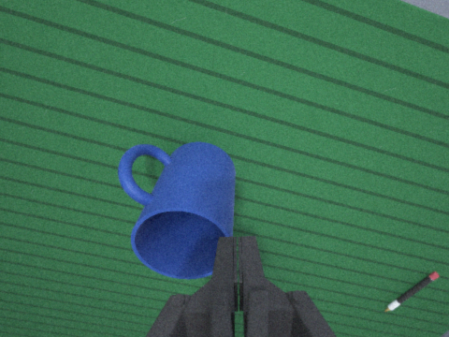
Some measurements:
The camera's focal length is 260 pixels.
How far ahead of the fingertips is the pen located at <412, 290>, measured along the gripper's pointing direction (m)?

0.147 m

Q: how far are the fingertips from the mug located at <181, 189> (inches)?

3.3 in

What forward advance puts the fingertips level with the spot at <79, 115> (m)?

0.162 m

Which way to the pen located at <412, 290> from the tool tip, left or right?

right

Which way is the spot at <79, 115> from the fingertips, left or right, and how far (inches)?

6.1 in to the left

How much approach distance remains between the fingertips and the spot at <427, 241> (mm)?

151 mm

